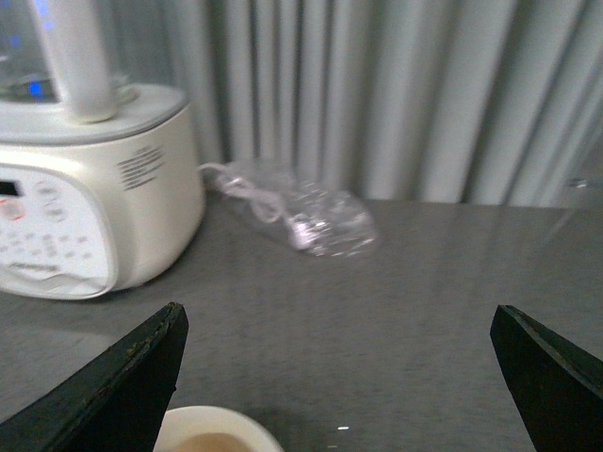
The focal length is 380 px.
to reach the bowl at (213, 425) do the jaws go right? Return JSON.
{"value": false}
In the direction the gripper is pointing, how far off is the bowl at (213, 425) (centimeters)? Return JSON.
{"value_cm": 6.1}
